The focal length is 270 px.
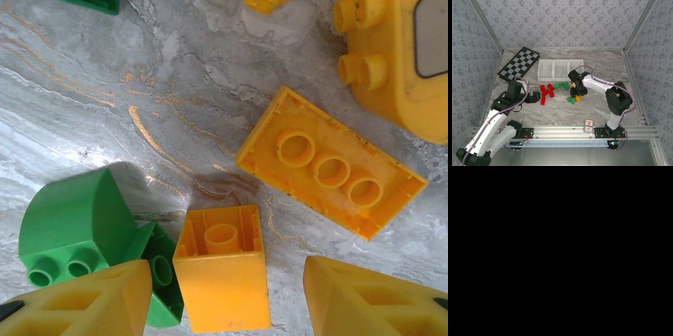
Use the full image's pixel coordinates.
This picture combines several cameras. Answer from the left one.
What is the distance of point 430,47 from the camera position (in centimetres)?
6.4

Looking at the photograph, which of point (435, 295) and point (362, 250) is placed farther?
point (362, 250)

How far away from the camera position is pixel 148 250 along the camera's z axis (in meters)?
0.12

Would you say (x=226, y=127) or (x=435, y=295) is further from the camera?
(x=226, y=127)

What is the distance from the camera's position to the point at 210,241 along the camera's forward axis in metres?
0.10

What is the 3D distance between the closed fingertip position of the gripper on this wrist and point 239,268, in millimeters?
4

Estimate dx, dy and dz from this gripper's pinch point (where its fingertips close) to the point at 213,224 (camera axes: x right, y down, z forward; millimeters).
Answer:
(-6, -12, 23)

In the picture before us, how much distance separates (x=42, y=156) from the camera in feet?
0.37

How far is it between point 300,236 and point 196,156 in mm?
60

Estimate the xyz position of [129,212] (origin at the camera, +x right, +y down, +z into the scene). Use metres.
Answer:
(-0.043, 0.020, 0.123)

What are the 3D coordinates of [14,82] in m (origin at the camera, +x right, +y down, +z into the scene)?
(-0.079, -0.033, 0.102)

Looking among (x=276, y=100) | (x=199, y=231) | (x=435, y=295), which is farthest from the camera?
(x=199, y=231)

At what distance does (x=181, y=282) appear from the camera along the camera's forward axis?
0.10m

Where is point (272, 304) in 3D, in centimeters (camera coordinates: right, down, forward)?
(2.5, 7.2, 14.3)

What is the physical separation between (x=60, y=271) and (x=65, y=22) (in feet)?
0.29

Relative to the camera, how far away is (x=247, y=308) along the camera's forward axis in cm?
10.0

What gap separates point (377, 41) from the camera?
7.1 centimetres

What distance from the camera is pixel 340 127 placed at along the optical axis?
91 mm

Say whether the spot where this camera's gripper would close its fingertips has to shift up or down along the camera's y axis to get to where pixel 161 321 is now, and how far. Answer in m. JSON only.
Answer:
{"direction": "down", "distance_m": 0.025}

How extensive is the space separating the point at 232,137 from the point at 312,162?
0.104 ft

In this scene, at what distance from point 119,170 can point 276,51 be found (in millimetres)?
78

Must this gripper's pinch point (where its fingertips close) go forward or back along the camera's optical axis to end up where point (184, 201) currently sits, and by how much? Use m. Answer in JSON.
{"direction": "forward", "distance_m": 0.027}

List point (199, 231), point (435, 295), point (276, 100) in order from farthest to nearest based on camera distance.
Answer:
point (199, 231)
point (276, 100)
point (435, 295)

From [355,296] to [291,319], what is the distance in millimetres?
98

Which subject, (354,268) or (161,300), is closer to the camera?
(354,268)

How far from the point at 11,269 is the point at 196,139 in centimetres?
12.2

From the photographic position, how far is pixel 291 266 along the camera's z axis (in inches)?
5.22
